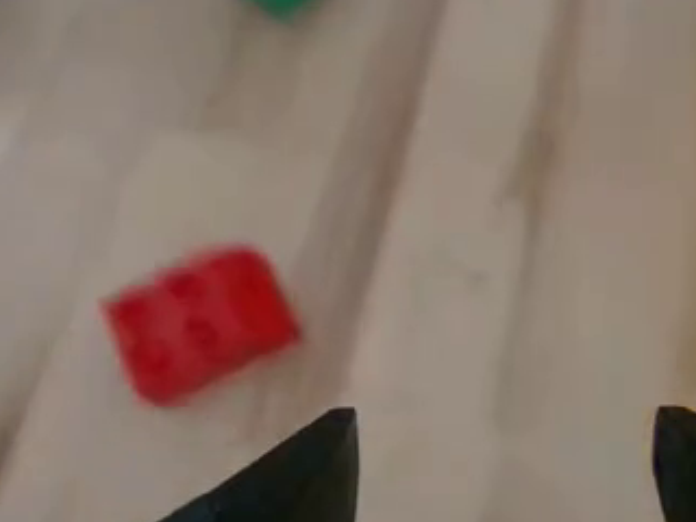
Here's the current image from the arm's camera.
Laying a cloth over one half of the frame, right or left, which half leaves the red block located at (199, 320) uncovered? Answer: right
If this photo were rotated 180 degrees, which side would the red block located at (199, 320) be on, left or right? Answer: right
